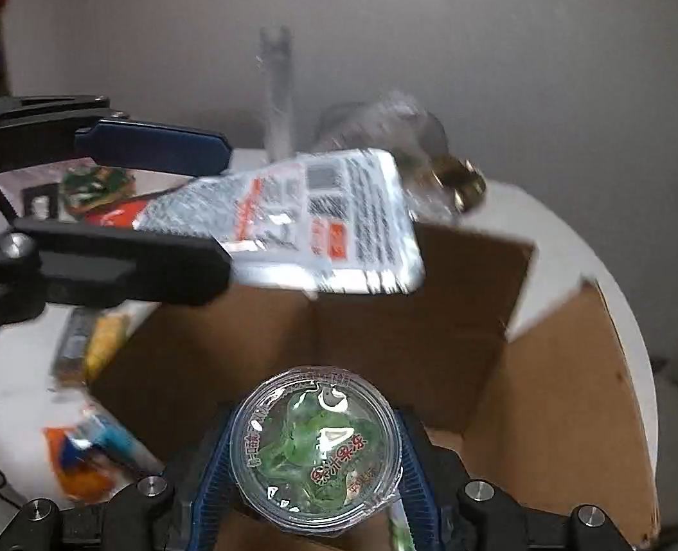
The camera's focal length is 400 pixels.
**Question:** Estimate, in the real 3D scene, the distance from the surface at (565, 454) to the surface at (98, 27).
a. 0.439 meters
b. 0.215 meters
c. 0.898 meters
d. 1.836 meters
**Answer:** d

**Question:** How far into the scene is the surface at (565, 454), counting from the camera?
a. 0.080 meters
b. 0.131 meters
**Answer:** b

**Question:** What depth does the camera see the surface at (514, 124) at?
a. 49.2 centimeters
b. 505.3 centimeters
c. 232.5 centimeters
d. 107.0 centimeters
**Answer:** d

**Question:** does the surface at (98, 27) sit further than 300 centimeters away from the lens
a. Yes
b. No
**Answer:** b

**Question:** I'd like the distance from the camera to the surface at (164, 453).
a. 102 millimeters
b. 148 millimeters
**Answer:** b

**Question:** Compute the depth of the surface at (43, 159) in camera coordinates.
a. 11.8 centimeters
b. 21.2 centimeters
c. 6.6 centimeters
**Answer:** a

